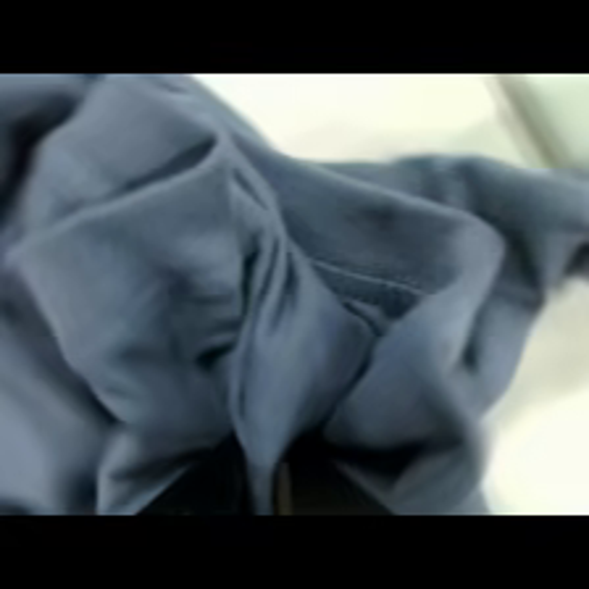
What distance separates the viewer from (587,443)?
0.202 metres

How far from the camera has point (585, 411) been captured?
0.664ft
